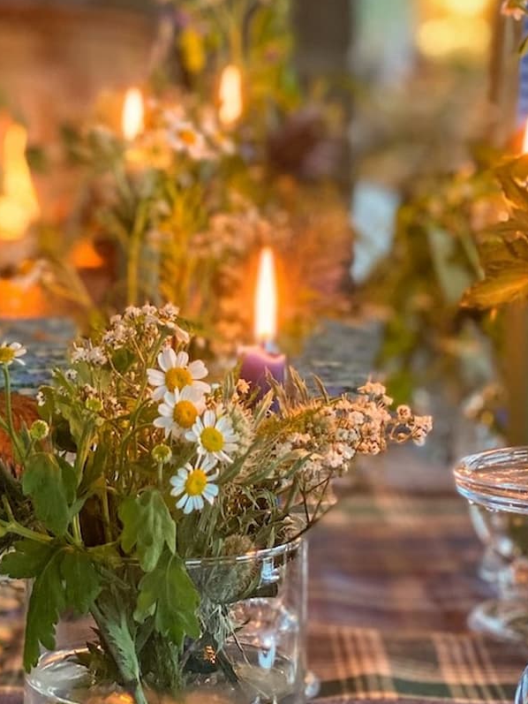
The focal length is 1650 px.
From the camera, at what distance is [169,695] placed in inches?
25.5

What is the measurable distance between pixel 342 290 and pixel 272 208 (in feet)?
0.28

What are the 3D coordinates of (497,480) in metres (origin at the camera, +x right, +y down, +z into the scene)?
(0.09, 0.05, 0.63)

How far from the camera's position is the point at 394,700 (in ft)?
2.68

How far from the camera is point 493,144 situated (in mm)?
1323

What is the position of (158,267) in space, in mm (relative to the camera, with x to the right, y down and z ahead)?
(-64, -52, 999)

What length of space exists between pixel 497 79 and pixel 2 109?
18.7 inches

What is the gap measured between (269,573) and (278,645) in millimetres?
44

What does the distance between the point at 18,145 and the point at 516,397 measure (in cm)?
75

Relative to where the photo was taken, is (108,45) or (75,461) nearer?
(75,461)

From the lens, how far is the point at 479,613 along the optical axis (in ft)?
3.19

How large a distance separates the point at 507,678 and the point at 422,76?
3299mm

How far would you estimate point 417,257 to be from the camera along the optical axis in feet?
3.94

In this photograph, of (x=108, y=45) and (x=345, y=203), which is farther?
(x=108, y=45)

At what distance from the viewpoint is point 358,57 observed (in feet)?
15.3

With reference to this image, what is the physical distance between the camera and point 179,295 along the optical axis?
100 centimetres

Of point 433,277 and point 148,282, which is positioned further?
point 433,277

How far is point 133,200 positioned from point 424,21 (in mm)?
8051

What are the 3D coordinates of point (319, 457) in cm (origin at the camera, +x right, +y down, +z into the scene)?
(2, 4, 66)

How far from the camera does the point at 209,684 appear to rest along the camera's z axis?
657 mm

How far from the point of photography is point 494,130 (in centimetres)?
148

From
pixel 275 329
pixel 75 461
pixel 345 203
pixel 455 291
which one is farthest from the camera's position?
pixel 345 203

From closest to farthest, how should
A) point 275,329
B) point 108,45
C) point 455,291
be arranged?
point 275,329
point 455,291
point 108,45
